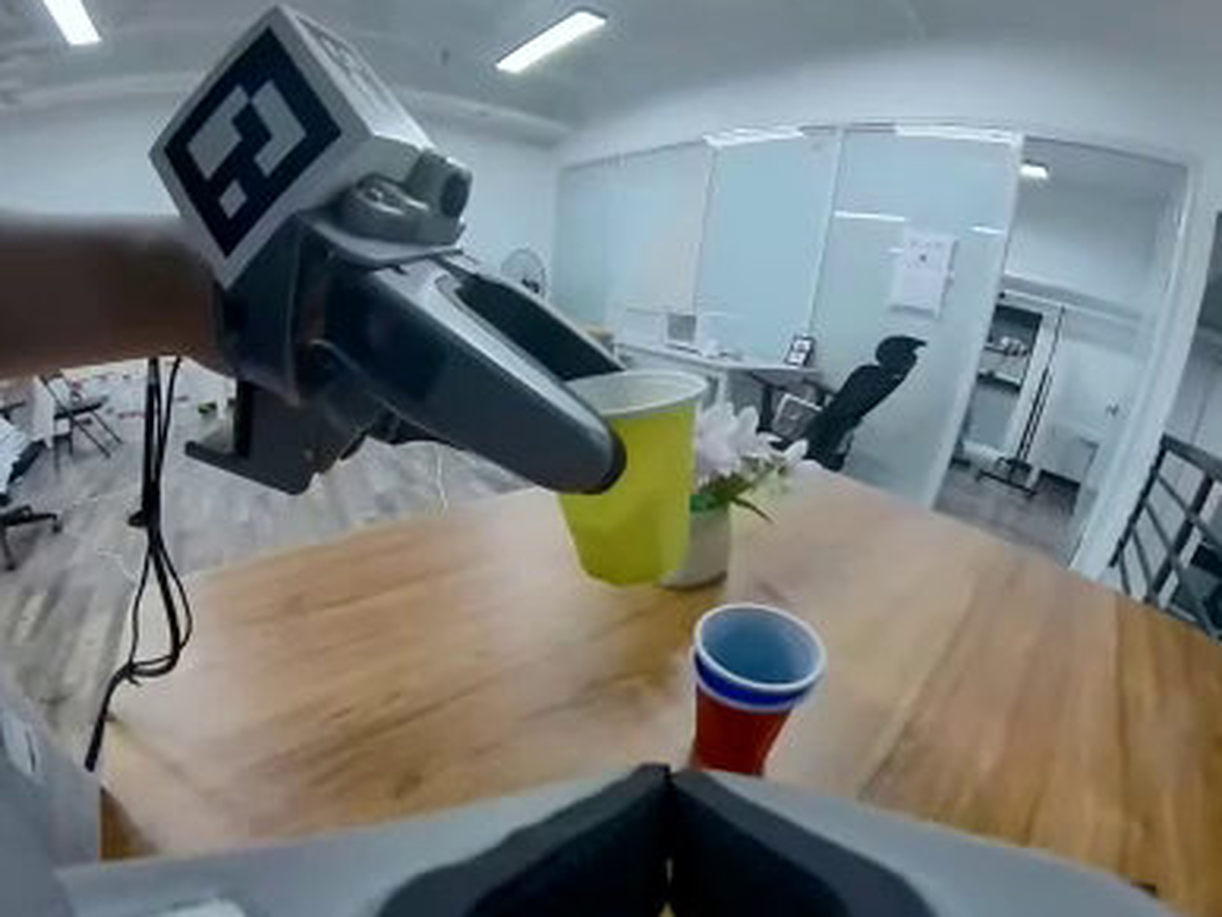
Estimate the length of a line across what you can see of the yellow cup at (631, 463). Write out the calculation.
True size ≈ 9.2 cm
Opposite edges: (618, 583), (641, 373)
Size in the image = √((641 − 618)² + (583 − 373)²) = 211 px
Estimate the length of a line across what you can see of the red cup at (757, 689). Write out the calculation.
True size ≈ 6.3 cm
Opposite edges: (696, 688), (812, 691)
Size in the image = √((812 − 696)² + (691 − 688)²) = 116 px
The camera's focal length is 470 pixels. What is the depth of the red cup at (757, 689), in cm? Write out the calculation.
Depth = focal length × true size / size in the image = 470 × 6.3 / 116 = 25.5 cm
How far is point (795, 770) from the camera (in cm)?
29.1
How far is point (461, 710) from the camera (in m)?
0.31
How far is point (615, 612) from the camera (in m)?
0.43
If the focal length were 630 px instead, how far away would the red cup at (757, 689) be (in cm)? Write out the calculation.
Depth = focal length × true size / size in the image = 630 × 6.3 / 116 = 34.2 cm
